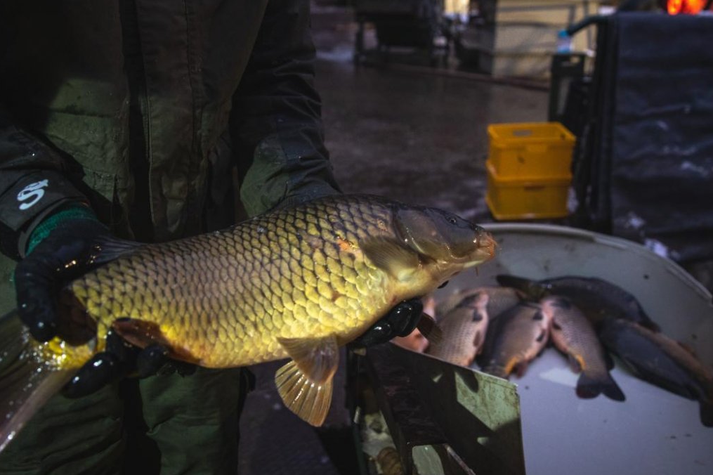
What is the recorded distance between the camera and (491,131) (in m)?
4.06

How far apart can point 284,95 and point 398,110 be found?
5923 millimetres

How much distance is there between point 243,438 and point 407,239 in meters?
1.54

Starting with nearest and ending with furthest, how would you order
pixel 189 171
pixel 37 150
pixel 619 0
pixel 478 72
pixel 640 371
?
pixel 37 150 < pixel 189 171 < pixel 640 371 < pixel 478 72 < pixel 619 0

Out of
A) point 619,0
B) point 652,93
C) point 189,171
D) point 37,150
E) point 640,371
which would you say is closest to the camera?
point 37,150

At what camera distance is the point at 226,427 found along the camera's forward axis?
1.86 m

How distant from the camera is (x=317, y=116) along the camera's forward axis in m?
2.00

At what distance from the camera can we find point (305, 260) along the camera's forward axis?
139cm

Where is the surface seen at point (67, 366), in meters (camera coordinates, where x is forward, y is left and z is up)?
(1.24, 0.54, -0.24)

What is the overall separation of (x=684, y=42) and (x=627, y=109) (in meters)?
0.45

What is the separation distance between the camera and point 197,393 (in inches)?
69.4

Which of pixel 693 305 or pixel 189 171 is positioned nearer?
pixel 189 171

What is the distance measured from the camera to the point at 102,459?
1.65 meters

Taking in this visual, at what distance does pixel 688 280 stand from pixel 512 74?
781cm

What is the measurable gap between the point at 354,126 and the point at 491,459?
5.31 meters

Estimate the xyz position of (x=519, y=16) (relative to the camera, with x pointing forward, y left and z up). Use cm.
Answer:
(977, -244, 330)

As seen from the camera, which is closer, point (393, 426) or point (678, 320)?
point (393, 426)

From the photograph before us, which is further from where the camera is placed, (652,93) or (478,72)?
(478,72)

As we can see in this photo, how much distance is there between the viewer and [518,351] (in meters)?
2.75

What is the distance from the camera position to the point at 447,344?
2.76 metres

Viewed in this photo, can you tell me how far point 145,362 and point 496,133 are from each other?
3187 millimetres

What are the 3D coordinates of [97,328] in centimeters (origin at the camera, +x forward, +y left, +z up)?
(127, 49, -17)

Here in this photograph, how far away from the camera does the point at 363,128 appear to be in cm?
681
